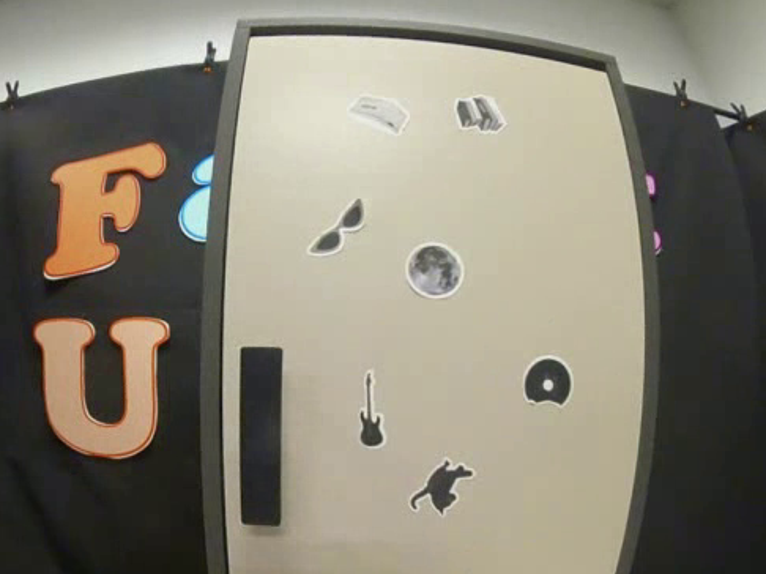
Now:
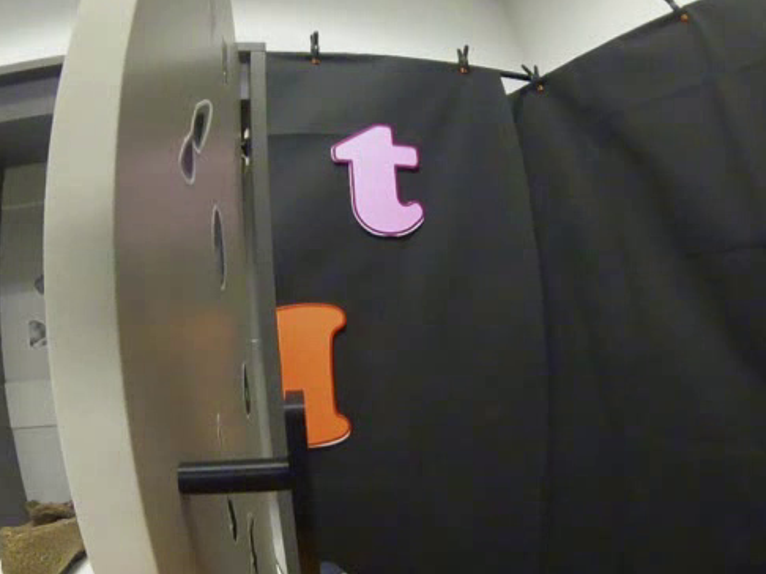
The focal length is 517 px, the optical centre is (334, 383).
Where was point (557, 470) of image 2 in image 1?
[752, 504]
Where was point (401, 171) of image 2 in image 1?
[650, 199]
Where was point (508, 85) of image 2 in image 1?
[721, 123]
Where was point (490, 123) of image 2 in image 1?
[712, 159]
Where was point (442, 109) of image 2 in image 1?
[670, 141]
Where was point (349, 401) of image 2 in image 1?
hidden
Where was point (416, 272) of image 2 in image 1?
[659, 299]
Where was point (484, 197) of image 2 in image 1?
[709, 231]
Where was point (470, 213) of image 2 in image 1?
[698, 246]
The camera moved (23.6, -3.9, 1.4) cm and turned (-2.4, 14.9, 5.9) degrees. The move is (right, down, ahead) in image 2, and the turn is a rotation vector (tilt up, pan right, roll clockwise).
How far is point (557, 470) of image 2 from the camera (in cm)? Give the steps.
Match in image 1: (752, 504)
Lens distortion: too large to triangulate
Depth ≈ 114.4 cm
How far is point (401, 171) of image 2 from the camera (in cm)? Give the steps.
Match in image 1: (650, 199)
Lens distortion: too large to triangulate
Depth ≈ 104.7 cm
